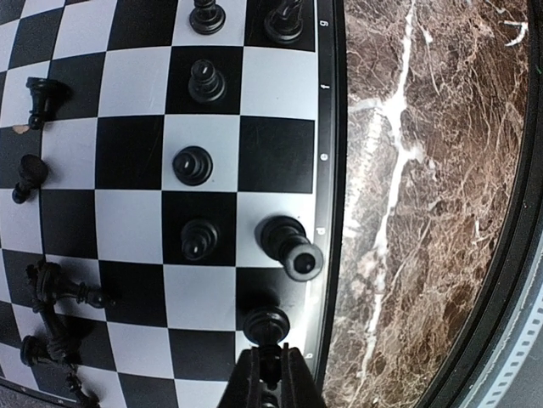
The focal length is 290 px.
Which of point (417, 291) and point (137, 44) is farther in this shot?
point (417, 291)

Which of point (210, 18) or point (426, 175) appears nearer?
point (210, 18)

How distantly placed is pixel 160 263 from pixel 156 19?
0.357ft

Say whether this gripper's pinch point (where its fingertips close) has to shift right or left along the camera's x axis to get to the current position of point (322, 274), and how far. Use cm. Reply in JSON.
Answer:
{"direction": "right", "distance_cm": 2.4}

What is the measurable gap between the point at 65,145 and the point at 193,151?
0.063 m

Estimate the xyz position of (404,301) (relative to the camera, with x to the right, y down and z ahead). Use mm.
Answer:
(82, 56, 151)

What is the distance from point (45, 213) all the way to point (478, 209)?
24.2 centimetres

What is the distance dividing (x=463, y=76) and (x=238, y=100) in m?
0.143

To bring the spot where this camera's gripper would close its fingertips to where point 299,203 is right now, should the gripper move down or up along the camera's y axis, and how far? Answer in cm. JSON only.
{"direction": "up", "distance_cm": 5.5}

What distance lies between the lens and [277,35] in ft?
0.355

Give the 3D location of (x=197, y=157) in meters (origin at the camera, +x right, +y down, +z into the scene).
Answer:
(-0.025, -0.018, 0.106)

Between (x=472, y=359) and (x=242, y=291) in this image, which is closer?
(x=242, y=291)

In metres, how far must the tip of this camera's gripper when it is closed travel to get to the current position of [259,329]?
0.019

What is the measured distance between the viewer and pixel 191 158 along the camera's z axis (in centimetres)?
10.5

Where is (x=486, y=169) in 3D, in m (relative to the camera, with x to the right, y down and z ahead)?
(0.142, -0.023, 0.148)

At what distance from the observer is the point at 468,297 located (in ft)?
0.513

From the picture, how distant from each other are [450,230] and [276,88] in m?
0.128

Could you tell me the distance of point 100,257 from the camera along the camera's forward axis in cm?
11.6

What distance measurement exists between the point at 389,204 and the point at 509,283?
0.134m

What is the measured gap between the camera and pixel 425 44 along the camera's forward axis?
0.447ft

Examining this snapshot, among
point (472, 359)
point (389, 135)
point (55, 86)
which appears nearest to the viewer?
point (55, 86)

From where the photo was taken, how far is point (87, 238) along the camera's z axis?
0.114m

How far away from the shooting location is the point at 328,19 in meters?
0.115

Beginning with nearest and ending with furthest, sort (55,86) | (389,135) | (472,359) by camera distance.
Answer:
(55,86) → (389,135) → (472,359)

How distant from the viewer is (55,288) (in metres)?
0.101

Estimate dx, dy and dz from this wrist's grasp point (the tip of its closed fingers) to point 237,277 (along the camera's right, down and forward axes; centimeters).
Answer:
(-1.4, -2.3, 3.0)

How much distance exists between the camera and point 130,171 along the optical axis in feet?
0.371
